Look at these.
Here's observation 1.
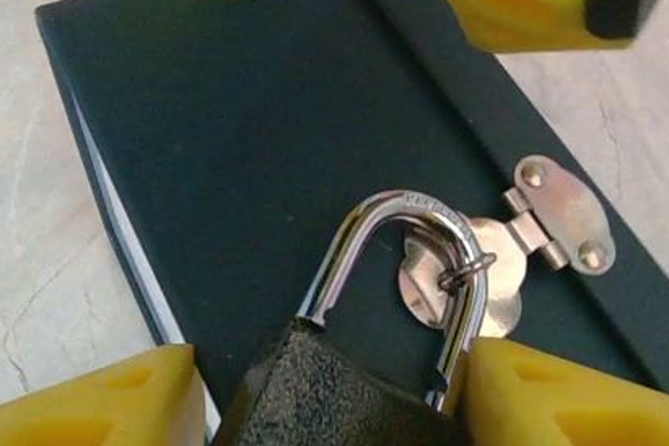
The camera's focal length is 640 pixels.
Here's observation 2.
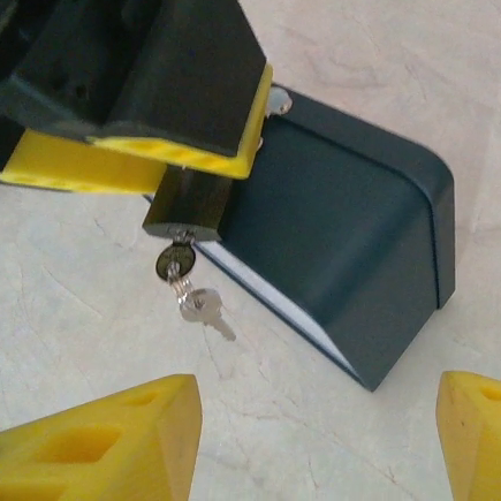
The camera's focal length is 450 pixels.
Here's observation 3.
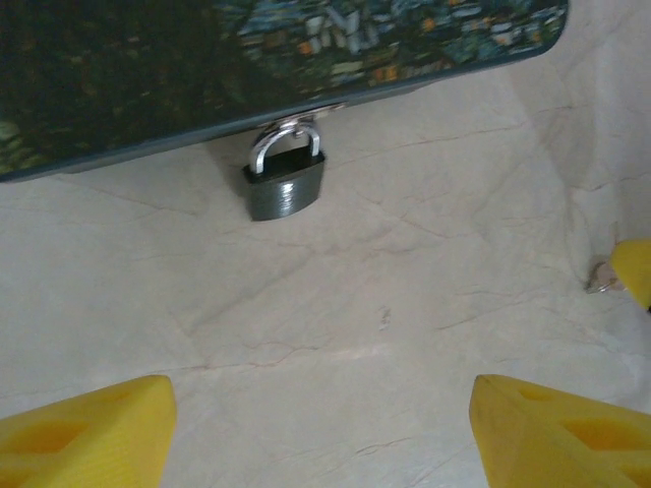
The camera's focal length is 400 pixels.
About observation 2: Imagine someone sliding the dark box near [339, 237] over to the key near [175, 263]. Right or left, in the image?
left
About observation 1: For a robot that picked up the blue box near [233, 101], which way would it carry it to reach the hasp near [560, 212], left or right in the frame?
right
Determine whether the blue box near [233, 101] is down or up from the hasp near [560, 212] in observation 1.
up
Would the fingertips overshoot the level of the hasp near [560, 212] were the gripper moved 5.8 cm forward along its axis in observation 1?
yes
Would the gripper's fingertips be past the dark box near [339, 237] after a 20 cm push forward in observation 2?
yes
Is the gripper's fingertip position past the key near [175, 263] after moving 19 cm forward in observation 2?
yes
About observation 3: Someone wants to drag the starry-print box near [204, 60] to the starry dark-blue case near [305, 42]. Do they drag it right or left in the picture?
right
